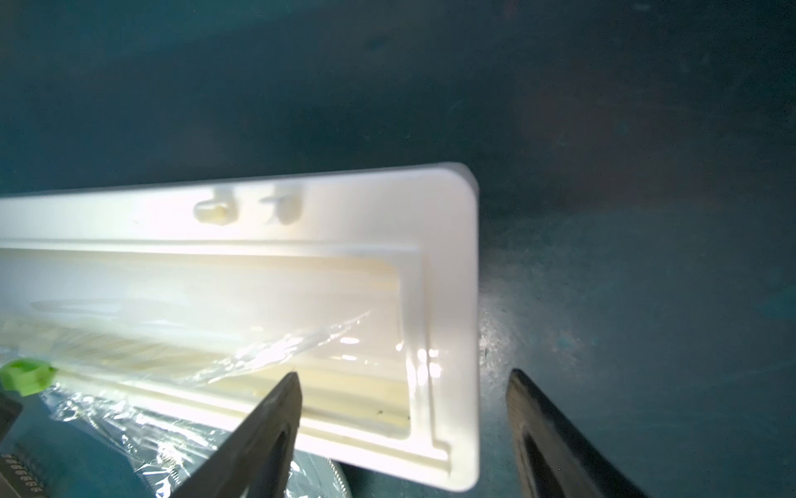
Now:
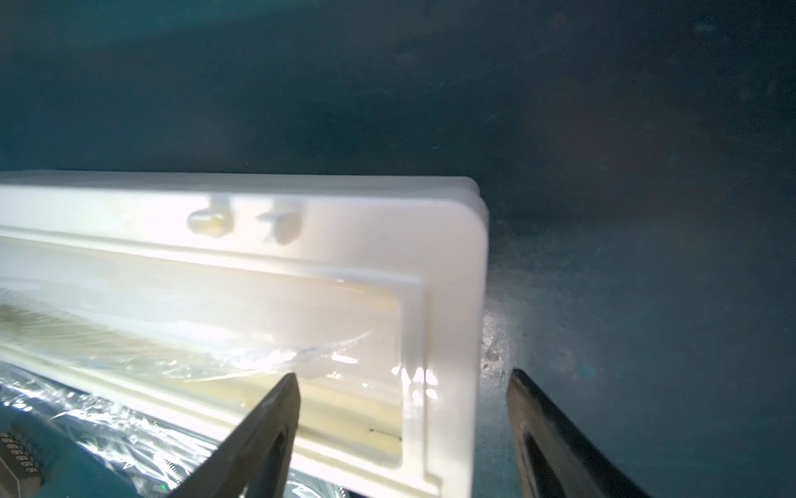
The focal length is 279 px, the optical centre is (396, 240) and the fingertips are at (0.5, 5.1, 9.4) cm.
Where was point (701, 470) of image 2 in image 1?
[680, 431]
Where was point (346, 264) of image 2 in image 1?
[347, 240]
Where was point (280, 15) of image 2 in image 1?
[261, 25]
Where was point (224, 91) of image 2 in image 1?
[212, 100]
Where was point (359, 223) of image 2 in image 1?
[355, 199]
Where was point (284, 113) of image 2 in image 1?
[267, 115]
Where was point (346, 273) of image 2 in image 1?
[347, 248]
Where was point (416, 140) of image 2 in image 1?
[389, 130]
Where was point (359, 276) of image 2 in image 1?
[359, 250]
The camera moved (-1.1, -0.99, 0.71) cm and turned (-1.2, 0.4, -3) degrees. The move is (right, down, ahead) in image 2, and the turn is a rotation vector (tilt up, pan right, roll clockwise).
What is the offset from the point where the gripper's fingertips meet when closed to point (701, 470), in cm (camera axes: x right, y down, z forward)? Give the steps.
In image 1: (680, 431)
Lens distortion: small
With the camera's turn undone = (680, 431) rotated by (1.2, -0.4, 3) degrees = (662, 435)
Parallax in x = 662 − 701 = -39 px
Pixels from centre = 662 − 396 = 266 px
Depth = (focal length × move right − pixels from centre × move ahead) / parallax = (279 × (-1.1) − 266 × 0.71) / (-39) = (-306.9 − 188.86) / (-39) = -495.76 / (-39) = 12.7 cm
Right of the camera ≈ 13.9 cm
Down from the camera ≈ 9.8 cm
From the fingertips = (right, down, depth) − fingertips = (13.9, 9.8, 12.7) − (0.5, 5.1, 9.4) = (13.4, 4.7, 3.3) cm
Is that point where the fingertips would close? no
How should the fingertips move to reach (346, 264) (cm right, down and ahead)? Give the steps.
In image 1: (347, 240)
Lens distortion: small
With the camera's turn undone = (347, 240) rotated by (1.2, -0.4, 3) degrees = (345, 232)
Parallax in y = 232 − 264 = -32 px
Pixels from centre = 232 − 240 = -8 px
Depth = (focal length × move down − pixels from centre × move ahead) / parallax = (279 × (-0.99) − (-8) × 0.71) / (-32) = (-276.21 − (-5.68)) / (-32) = -270.53 / (-32) = 8.5 cm
Right of the camera = (x − centre x) × depth / focal length = (346 − 396) × 8.5 / 279 = -1.5 cm
Down from the camera = (y − centre y) × depth / focal length = (264 − 240) × 8.5 / 279 = 0.7 cm
From the fingertips = (right, down, depth) − fingertips = (-1.5, 0.7, 8.5) − (0.5, 5.1, 9.4) = (-2.0, -4.4, -0.9) cm
Is that point where the fingertips would close? no
